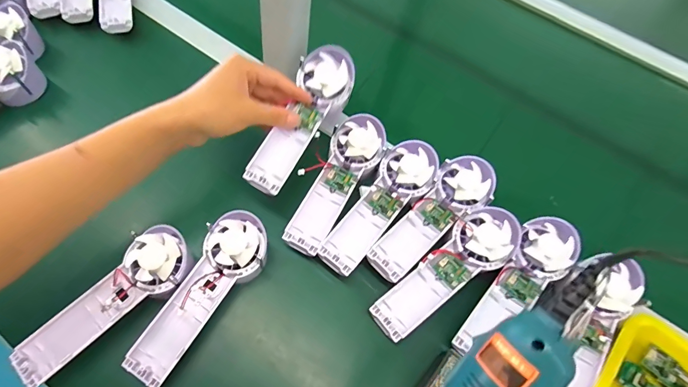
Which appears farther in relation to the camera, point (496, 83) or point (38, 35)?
point (496, 83)

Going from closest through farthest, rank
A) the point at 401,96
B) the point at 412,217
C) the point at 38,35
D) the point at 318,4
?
the point at 412,217 → the point at 38,35 → the point at 318,4 → the point at 401,96

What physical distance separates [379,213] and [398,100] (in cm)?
68.3

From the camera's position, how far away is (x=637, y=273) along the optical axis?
0.407m

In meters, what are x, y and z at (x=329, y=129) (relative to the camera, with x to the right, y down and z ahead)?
(-0.019, -0.077, 0.450)

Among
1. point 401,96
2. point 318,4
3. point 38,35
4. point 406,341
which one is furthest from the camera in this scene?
point 401,96

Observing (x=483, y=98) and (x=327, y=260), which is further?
(x=483, y=98)

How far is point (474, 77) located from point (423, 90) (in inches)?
5.61

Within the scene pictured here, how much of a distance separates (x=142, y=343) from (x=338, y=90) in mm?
322

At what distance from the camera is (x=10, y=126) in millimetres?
452

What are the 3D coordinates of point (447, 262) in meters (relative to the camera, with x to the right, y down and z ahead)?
(0.106, 0.073, 0.411)

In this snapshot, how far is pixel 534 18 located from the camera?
0.969 m

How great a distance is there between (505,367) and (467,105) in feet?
3.288

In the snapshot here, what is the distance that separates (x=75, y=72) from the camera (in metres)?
0.495

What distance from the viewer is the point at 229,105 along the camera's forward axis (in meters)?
0.352

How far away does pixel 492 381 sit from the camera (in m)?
0.194

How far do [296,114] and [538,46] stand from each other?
33.24 inches

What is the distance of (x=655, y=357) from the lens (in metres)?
0.411

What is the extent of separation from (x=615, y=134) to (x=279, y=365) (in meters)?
1.128

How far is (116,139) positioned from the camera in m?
0.302

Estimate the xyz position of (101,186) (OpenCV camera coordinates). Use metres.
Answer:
(-0.210, -0.006, 0.308)

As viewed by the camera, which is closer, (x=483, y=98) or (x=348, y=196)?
(x=348, y=196)

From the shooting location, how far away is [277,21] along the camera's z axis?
407 mm
